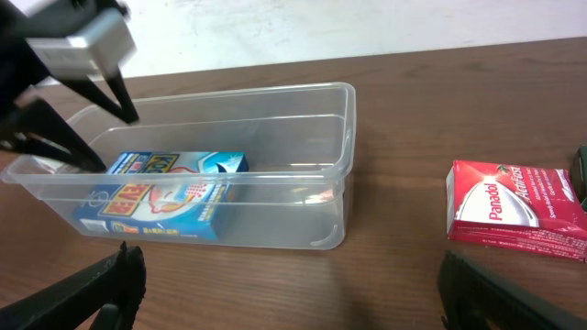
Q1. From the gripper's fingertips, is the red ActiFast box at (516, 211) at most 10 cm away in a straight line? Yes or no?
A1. no

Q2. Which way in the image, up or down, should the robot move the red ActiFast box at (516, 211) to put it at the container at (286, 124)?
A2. up

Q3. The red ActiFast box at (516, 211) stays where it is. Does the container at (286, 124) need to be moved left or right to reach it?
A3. right

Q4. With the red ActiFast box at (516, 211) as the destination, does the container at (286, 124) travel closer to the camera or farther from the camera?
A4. closer

